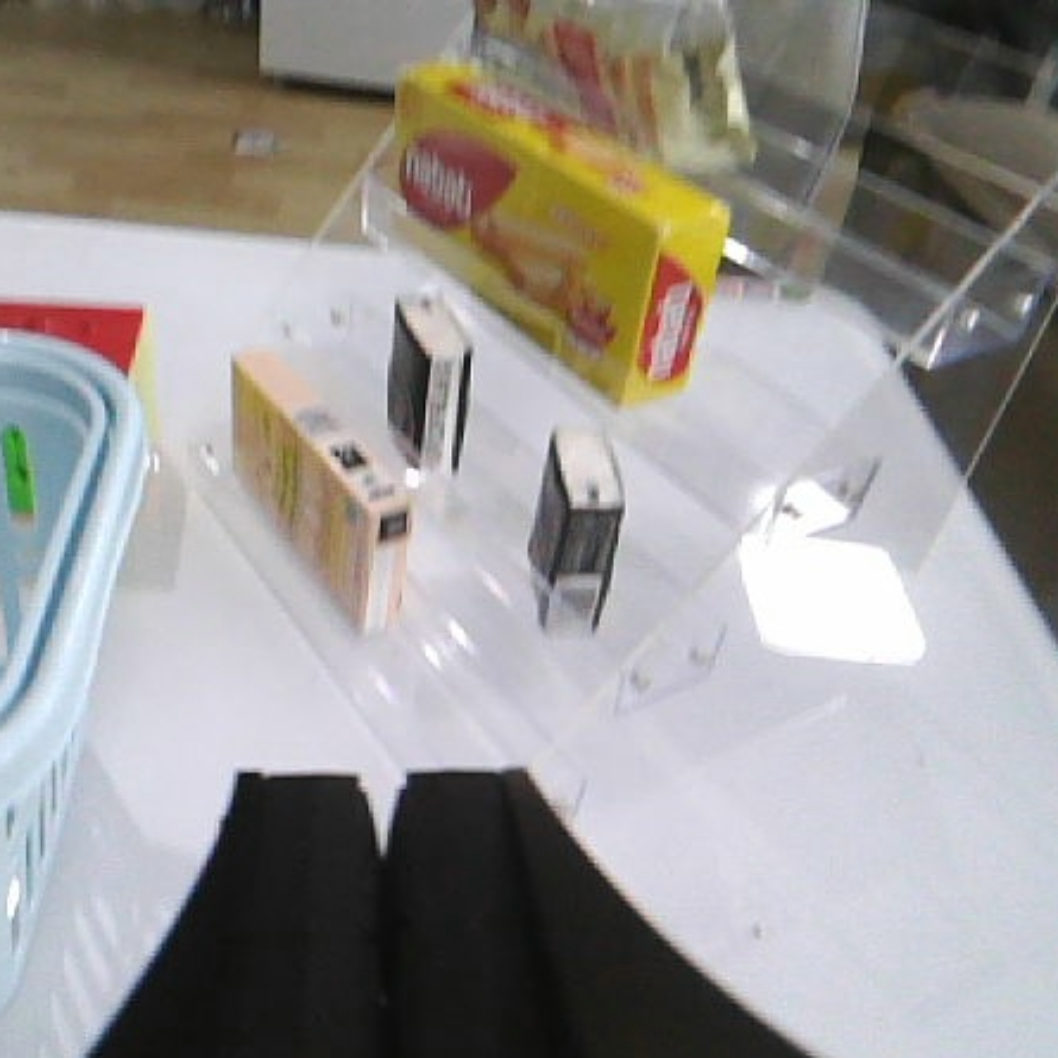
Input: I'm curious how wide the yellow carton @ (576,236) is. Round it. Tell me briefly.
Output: Just about 9 cm.
